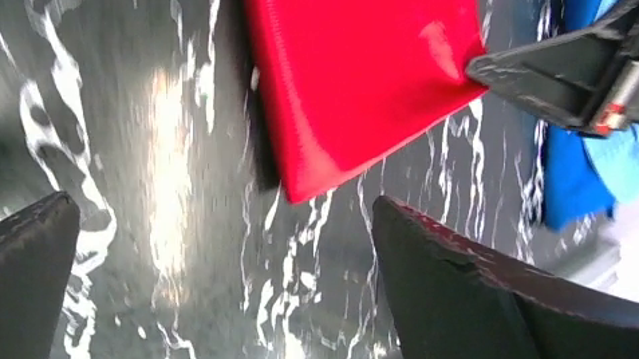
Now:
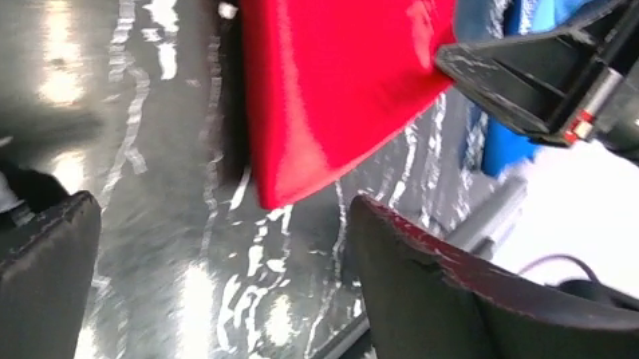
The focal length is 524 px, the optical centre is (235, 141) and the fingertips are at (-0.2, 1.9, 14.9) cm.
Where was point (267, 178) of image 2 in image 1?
[289, 183]
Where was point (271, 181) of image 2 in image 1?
[292, 184]
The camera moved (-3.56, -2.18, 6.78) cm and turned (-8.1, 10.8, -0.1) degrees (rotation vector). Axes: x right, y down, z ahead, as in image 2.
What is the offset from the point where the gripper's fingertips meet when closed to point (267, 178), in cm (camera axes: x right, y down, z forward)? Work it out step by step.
Same point in image 1: (289, 183)
Lens distortion: small
With the camera's turn undone = (289, 183) rotated by (8.1, -10.8, 0.1) degrees = (190, 109)
Shift in x = 190 - 267 = -77 px
Pixels from centre = 190 - 235 = -45 px
Depth = (focal length * move right - pixels from centre * move ahead) / shift = (524 * (-3.56) - (-45) * 6.78) / (-77) = (-1865.44 - (-305.1)) / (-77) = -1560.34 / (-77) = 20.3 cm
Right of the camera = (x - centre x) * depth / focal length = (267 - 235) * 20.3 / 524 = 1.2 cm
Down from the camera = (y - centre y) * depth / focal length = (178 - 141) * 20.3 / 524 = 1.4 cm
Offset = (right, down, depth) - fingertips = (1.2, 1.4, 20.3) - (-0.2, 1.9, 14.9) = (1.4, -0.5, 5.4) cm
Between the fingers? no
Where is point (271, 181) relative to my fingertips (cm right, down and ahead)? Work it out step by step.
Same point in image 1: (292, 184)
Lens distortion: small
With the camera's turn undone = (292, 184) rotated by (8.1, -10.8, 0.1) degrees = (193, 110)
Shift in x = 193 - 271 = -78 px
Pixels from centre = 193 - 235 = -42 px
Depth = (focal length * move right - pixels from centre * move ahead) / shift = (524 * (-3.56) - (-42) * 6.78) / (-78) = (-1865.44 - (-284.76)) / (-78) = -1580.68 / (-78) = 20.3 cm
Right of the camera = (x - centre x) * depth / focal length = (271 - 235) * 20.3 / 524 = 1.4 cm
Down from the camera = (y - centre y) * depth / focal length = (181 - 141) * 20.3 / 524 = 1.5 cm
Offset = (right, down, depth) - fingertips = (1.4, 1.5, 20.3) - (-0.2, 1.9, 14.9) = (1.6, -0.4, 5.4) cm
Between the fingers? no
